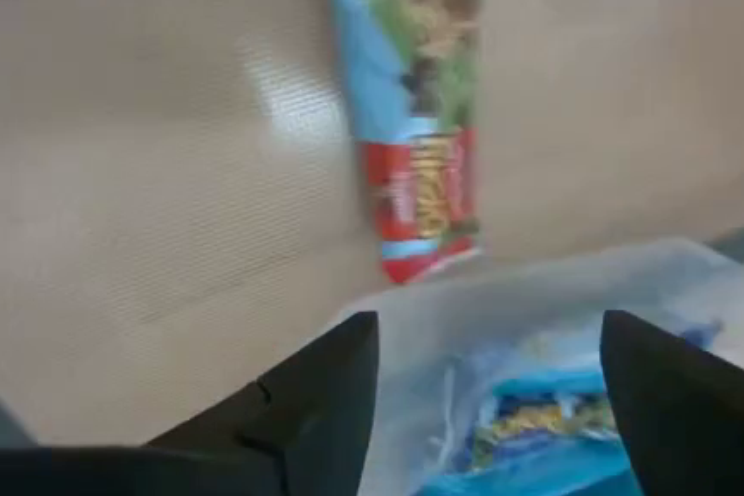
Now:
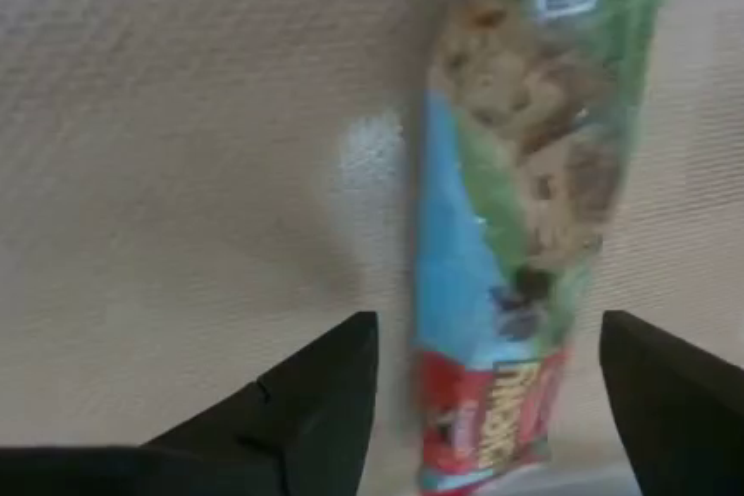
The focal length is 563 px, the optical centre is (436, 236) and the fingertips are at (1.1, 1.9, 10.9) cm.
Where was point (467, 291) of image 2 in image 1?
[381, 82]
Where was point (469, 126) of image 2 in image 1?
out of view
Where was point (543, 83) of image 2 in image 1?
out of view
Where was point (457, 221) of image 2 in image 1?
[363, 25]
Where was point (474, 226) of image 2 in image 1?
[376, 27]
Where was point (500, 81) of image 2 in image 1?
out of view
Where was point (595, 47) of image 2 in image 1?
out of view
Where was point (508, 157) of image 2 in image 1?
out of view
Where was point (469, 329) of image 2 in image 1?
[389, 115]
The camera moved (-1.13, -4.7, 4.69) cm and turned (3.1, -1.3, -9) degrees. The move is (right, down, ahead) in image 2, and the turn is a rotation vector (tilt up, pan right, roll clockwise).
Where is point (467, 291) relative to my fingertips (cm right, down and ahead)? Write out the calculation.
Same point in image 1: (381, 82)
Lens distortion: small
Without the rotation = (381, 82) rotated by (-3.1, 1.3, 9) degrees = (416, 109)
Disparity in y = 109 - 291 = -182 px
Pixels from centre = 109 - 236 = -127 px
Depth = (focal length * move down - pixels from centre * move ahead) / disparity = (563 * (-4.7) - (-127) * 4.69) / (-182) = (-2646.1 - (-595.63)) / (-182) = -2050.47 / (-182) = 11.3 cm
Right of the camera = (x - centre x) * depth / focal length = (467 - 436) * 11.3 / 563 = 0.6 cm
Down from the camera = (y - centre y) * depth / focal length = (291 - 236) * 11.3 / 563 = 1.1 cm
From the fingertips = (right, down, depth) - fingertips = (0.6, 1.1, 11.3) - (1.1, 1.9, 10.9) = (-0.5, -0.8, 0.4) cm
Would closing now pinch that exact spot? maybe
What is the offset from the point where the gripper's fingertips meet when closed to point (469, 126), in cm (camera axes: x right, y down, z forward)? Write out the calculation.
Same point in image 1: out of view, so can't triangulate
Depth by eye ≈ 9.5 cm
Right of the camera = (x - centre x) * depth / focal length = (469 - 436) * 9.5 / 563 = 0.6 cm
Down from the camera = (y - centre y) * depth / focal length = (126 - 236) * 9.5 / 563 = -1.9 cm
From the fingertips = (right, down, depth) - fingertips = (0.6, -1.9, 9.5) - (1.1, 1.9, 10.9) = (-0.5, -3.8, -1.4) cm
Would closing now pinch that exact spot? no
